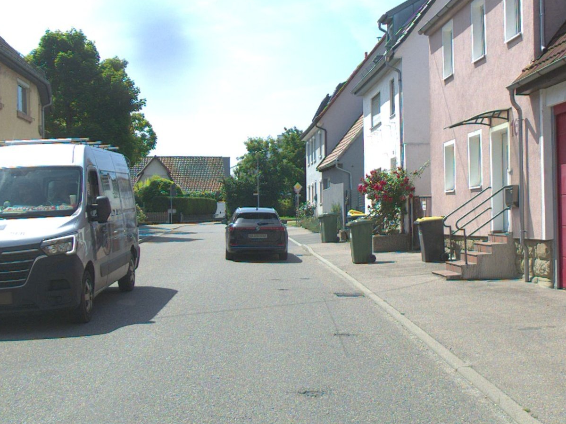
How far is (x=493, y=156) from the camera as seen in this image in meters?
15.7

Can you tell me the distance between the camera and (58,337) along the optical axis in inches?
365

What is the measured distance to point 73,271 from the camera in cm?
1017

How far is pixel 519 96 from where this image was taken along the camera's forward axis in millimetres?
14200

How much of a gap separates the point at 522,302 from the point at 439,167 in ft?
28.2

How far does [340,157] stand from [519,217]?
2179 cm

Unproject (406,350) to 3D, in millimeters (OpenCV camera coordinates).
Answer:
(1353, 1446, 8307)

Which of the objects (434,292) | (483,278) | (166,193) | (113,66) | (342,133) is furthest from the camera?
(166,193)

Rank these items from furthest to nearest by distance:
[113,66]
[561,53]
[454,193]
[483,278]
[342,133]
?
[342,133] > [113,66] > [454,193] > [483,278] > [561,53]

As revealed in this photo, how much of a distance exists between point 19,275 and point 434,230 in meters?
10.9

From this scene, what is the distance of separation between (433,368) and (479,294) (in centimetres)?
541

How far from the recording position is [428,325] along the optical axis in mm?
9791

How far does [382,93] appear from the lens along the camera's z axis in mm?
26413

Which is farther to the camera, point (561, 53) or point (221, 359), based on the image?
point (561, 53)

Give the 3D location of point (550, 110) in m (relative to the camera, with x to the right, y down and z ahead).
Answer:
(4.62, -1.67, 13.03)

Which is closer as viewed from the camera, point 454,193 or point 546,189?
point 546,189

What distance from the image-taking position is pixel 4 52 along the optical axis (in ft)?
82.1

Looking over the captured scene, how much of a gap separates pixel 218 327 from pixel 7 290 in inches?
110

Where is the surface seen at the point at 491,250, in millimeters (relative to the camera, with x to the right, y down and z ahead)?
(4053, 720, 14729)

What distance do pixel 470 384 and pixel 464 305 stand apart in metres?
4.71

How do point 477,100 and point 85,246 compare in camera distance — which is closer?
point 85,246

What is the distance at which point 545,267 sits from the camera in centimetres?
1334

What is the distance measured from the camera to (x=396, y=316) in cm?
1081
